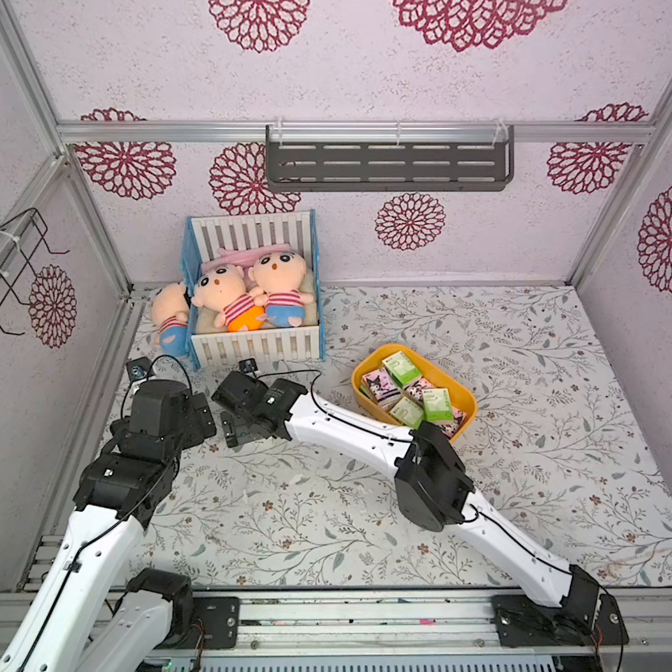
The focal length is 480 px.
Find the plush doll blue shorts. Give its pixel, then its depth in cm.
(278, 278), 105.0 cm
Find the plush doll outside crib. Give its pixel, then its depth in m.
(169, 309), 1.083 m
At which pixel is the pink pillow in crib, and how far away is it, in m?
(243, 259), 1.153 m
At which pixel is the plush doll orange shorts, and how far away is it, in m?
(240, 307), 1.047 m
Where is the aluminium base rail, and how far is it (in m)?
(276, 623), 0.770 m
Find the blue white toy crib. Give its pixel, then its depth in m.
(206, 233), 1.113 m
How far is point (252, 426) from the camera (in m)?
0.701
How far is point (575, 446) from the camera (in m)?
0.959
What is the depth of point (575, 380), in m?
1.056
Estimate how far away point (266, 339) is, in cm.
102.6
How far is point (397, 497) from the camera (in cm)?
62.3
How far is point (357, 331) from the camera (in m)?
1.150
